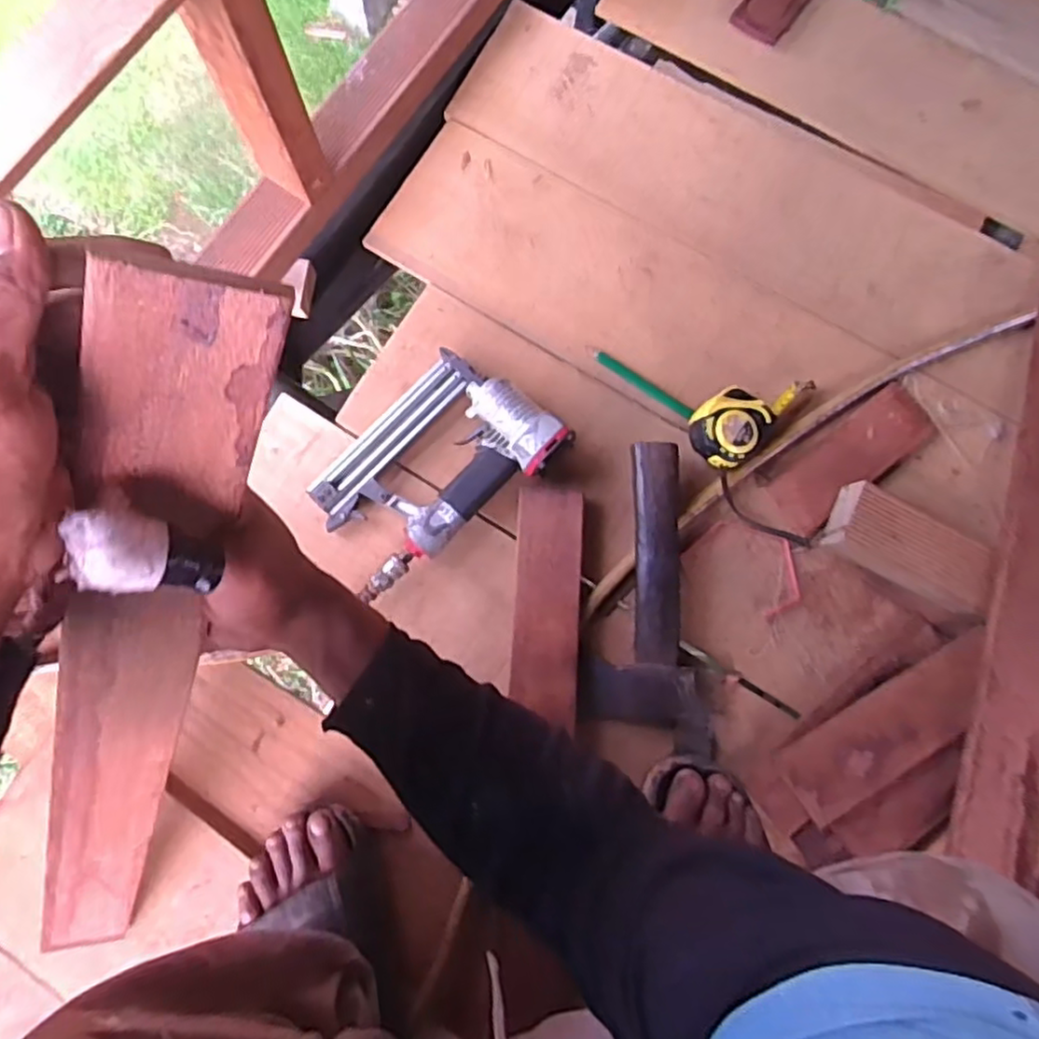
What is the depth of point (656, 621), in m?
0.630
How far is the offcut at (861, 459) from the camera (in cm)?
69.7
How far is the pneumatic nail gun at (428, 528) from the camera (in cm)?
68.1
